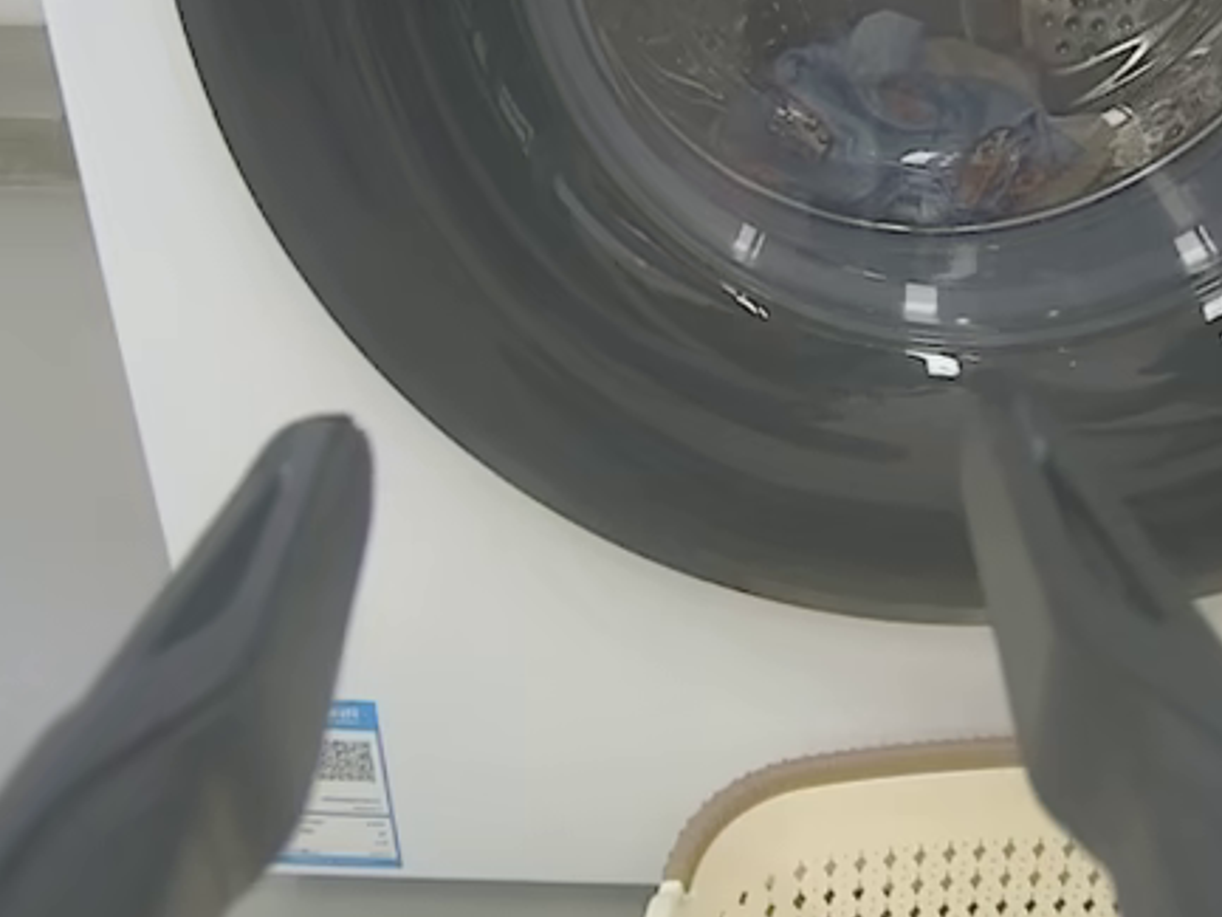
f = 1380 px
grip width for the blue garment: 63 mm
object length the blue garment: 108 mm
depth reading for the blue garment: 501 mm
